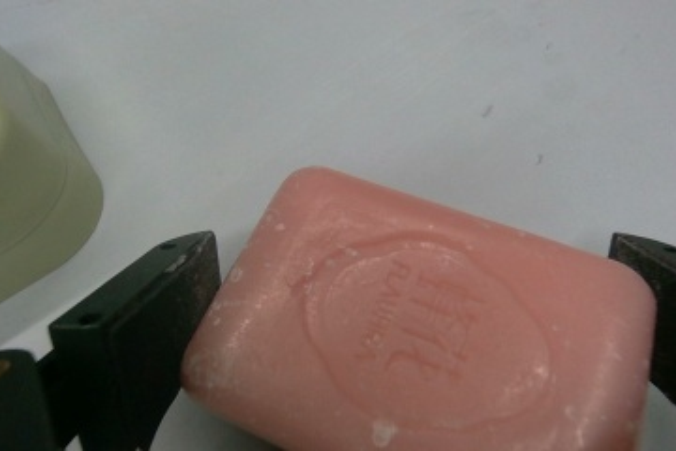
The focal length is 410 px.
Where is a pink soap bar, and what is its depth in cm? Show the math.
Pixel: (414, 329)
Edges: (224, 282), (639, 415)
Apparent span = sqrt((639 - 224)**2 + (415 - 282)**2) = 436 px
Real span ~ 6.9 cm
Depth = focal length * real span / apparent span = 410 * 6.9 / 436 = 6.5 cm
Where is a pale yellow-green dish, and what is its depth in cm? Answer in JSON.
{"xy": [34, 183], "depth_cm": 9.6}
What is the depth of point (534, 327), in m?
0.068
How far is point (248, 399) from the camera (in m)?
0.065
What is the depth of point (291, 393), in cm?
6.6
